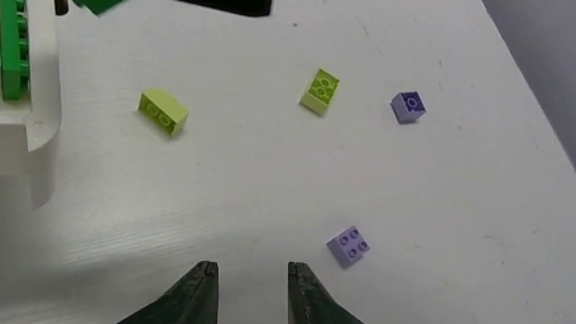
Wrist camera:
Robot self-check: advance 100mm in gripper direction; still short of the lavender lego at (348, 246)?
Yes.
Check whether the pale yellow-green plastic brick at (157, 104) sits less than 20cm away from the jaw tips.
No.
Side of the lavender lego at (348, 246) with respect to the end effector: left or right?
right
